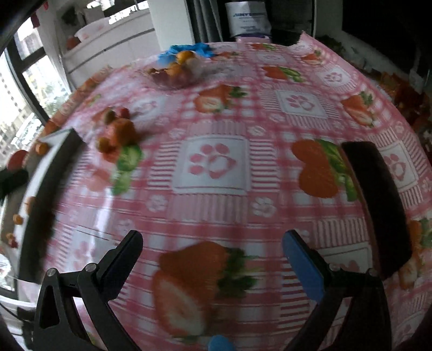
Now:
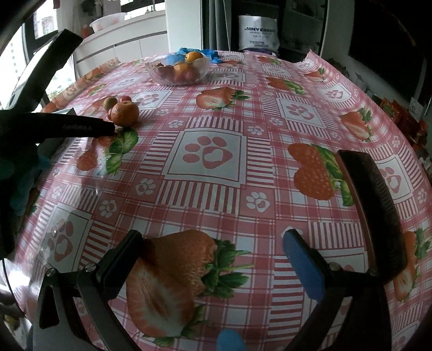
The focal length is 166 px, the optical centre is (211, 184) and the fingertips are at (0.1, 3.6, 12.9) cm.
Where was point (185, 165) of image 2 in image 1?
[191, 177]
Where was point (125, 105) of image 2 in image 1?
[120, 124]
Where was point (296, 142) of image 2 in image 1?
[298, 138]
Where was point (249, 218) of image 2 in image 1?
[256, 224]
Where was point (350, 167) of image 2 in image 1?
[353, 160]
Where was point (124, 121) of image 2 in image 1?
[123, 140]
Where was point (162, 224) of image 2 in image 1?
[177, 238]
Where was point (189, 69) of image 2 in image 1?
[182, 71]
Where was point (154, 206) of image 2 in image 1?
[167, 222]
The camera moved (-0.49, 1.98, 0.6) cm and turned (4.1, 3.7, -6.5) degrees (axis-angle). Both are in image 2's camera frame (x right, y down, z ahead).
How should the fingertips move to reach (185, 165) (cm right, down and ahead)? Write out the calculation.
Match in image 1: (191, 177)
Lens distortion: small
With the camera's turn undone = (191, 177) rotated by (-4.1, -3.7, 6.5) degrees = (180, 186)
Disparity in y = 186 - 165 = 21 px
Pixels from centre = 186 - 184 = 2 px
Depth = (focal length * move down - pixels from centre * move ahead) / disparity = (166 * 1.98 - 2 * 0.6) / 21 = (328.68 - 1.2) / 21 = 327.48 / 21 = 15.6 cm
Right of the camera = (x - centre x) * depth / focal length = (185 - 211) * 15.6 / 166 = -2.4 cm
Down from the camera = (y - centre y) * depth / focal length = (165 - 184) * 15.6 / 166 = -1.8 cm
Offset = (right, down, depth) - fingertips = (-2.4, -1.8, 15.6) - (0.1, 3.6, 12.9) = (-2.5, -5.4, 2.7) cm
Between the fingers? no
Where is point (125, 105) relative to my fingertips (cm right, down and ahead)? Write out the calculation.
Match in image 1: (120, 124)
Lens distortion: too large to triangulate
Estimated depth: about 17.7 cm
Right of the camera: about -11.2 cm
Down from the camera: about -10.3 cm
Offset = (right, down, depth) - fingertips = (-11.2, -10.3, 17.7) - (0.1, 3.6, 12.9) = (-11.3, -13.9, 4.8) cm
Between the fingers? no
